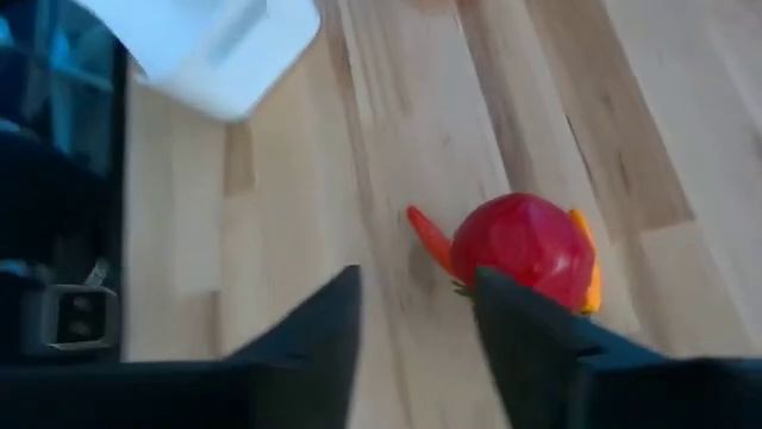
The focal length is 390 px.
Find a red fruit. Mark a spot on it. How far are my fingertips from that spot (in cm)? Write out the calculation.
Where the fingertips would meet: pixel (426, 280), depth ≈ 10.9 cm
Red fruit: pixel (519, 237), depth ≈ 16.8 cm
Forward = object depth − fingertip depth = 16.8 − 10.9 = 5.9 cm
Right of the fingertips ≈ 4.7 cm
Down from the fingertips ≈ -0.8 cm
Total distance = √(forward² + right² + down²) = √(5.9² + 4.7² + (-0.8)²) = 7.6 cm
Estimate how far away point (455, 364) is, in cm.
22.4
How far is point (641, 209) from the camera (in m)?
0.213
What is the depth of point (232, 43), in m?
0.266
